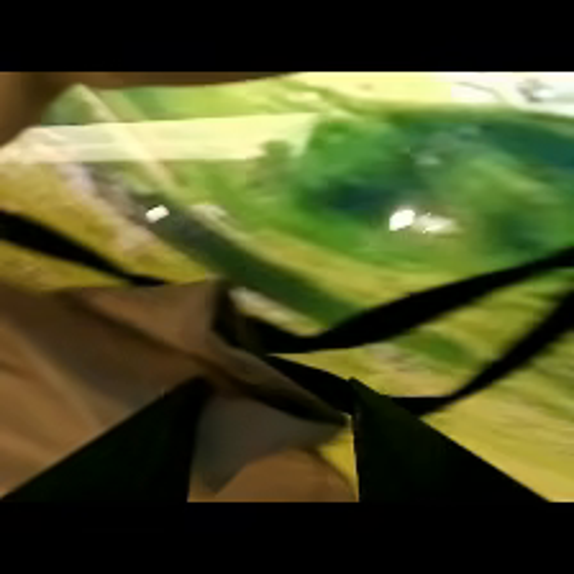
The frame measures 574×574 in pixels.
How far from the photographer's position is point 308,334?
0.21 meters

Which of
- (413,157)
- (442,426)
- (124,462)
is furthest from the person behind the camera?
(442,426)

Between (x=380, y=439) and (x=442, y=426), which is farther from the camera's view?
(x=442, y=426)

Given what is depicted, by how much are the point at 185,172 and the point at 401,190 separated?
6.6 cm

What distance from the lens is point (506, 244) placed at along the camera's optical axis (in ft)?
0.54

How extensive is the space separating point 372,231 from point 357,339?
4.3 cm

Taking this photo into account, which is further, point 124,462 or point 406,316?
point 406,316

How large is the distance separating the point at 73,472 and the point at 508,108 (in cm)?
12.6

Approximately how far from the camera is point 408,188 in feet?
0.53

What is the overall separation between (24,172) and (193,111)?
0.234 feet

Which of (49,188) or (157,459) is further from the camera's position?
(49,188)

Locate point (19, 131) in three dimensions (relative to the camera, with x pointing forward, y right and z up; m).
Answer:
(0.193, -0.076, 0.061)

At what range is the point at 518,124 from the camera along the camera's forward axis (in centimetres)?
14.1

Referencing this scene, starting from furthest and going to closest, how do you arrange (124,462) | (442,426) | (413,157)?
(442,426)
(413,157)
(124,462)

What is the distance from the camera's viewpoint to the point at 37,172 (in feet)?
0.67

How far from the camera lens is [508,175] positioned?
151 millimetres

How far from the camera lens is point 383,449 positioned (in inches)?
5.25

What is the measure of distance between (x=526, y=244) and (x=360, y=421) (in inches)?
2.65

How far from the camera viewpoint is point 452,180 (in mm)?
157

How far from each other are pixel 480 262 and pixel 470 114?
0.04m

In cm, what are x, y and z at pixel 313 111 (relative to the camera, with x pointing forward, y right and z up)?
(15.7, 1.7, 5.5)

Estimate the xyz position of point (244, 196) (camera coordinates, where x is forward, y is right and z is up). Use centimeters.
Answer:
(18.2, -0.2, 3.8)

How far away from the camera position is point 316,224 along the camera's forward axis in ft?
0.59
